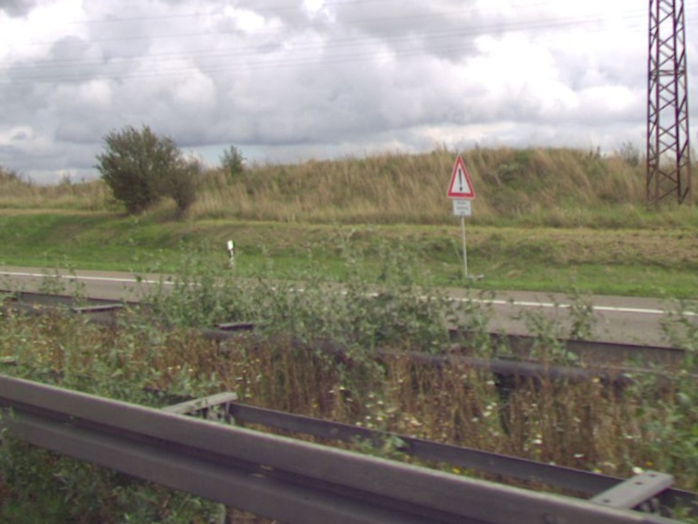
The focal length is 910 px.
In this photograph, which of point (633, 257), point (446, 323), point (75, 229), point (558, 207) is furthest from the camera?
point (75, 229)

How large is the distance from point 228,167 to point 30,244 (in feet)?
32.5

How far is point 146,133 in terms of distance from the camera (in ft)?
120

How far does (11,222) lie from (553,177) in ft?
84.9

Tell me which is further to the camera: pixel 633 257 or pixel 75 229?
pixel 75 229

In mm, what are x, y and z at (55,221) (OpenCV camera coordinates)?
(-12671, -1733, 40129)

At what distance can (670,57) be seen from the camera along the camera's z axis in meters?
25.4

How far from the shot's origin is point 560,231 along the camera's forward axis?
2418 centimetres

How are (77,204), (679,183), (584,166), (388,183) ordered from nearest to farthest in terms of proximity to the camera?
1. (679,183)
2. (584,166)
3. (388,183)
4. (77,204)

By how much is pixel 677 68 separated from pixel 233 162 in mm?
24342

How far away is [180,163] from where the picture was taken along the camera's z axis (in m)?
37.8

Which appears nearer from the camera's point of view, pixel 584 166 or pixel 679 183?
pixel 679 183

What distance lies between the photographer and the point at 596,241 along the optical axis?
21367 millimetres

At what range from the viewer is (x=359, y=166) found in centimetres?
3840

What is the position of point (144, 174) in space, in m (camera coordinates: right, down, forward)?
(-7.98, -3.37, 36.13)

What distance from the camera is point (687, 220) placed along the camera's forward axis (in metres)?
22.9

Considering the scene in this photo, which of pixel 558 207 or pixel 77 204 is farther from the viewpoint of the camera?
pixel 77 204

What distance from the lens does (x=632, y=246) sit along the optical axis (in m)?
20.6

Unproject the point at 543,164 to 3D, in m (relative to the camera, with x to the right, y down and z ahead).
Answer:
(6.78, -3.30, 31.15)

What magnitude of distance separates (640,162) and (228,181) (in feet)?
66.0

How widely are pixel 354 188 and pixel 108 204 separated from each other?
41.4ft

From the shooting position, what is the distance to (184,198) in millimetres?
34196

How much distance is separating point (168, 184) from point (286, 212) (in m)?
4.96
